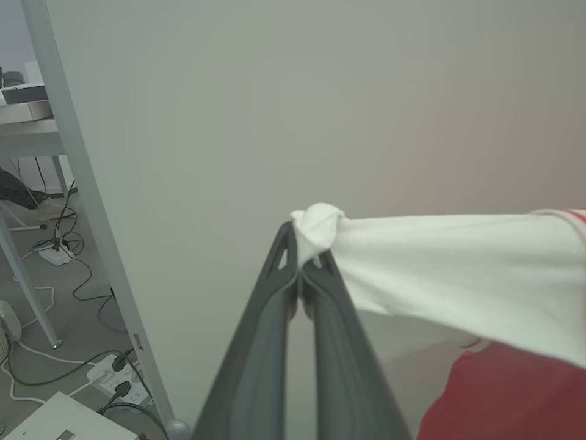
<question>Which of these is closer to the viewer: the plain pale wall seen at (x=362, y=110) or the garment seen at (x=478, y=287)? Answer in a sentence.</question>
<answer>The garment is closer to the camera.</answer>
<question>The spot at pixel (x=200, y=295) is how far from the camera? Answer in a sentence.</question>
<answer>That's 36.0 cm.</answer>
<question>Which is at a greater distance from the camera, the floor seen at (x=79, y=330) or the spot at pixel (x=314, y=183)? Answer in a sentence.</question>
<answer>The more distant is the floor seen at (x=79, y=330).</answer>
<question>Can you tell how far the spot at pixel (x=260, y=134) is from the camera? Tell me briefly.</question>
<answer>Roughly 26.9 cm.</answer>
<question>I need to know: is the spot at pixel (x=26, y=249) over 200 cm from the camera?</question>
<answer>Nope.</answer>
<question>Could you estimate how far the spot at pixel (x=394, y=18) is from the camera? Tell me briefly.</question>
<answer>Maybe 22.3 cm.</answer>
<question>Out of the spot at pixel (x=55, y=192) and the spot at pixel (x=65, y=62), which is closer in? Answer in a sentence.</question>
<answer>The spot at pixel (x=65, y=62) is closer to the camera.</answer>
